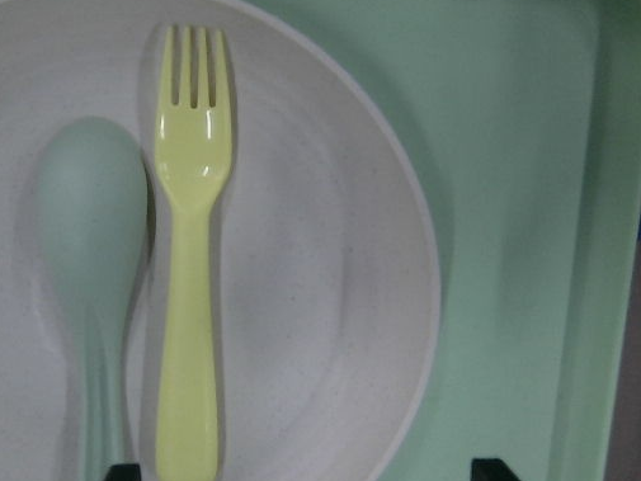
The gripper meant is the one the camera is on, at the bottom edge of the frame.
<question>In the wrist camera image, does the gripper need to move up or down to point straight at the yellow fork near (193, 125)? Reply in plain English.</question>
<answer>For pointing at the yellow fork, the required shift in the wrist image is up.</answer>
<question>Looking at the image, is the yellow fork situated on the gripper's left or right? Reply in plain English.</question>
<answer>To reach the yellow fork, the hand has to go left.</answer>
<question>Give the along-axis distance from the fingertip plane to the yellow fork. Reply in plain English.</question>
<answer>For the fingertips to be even with the yellow fork, the arm must advance 4.3 centimetres.</answer>
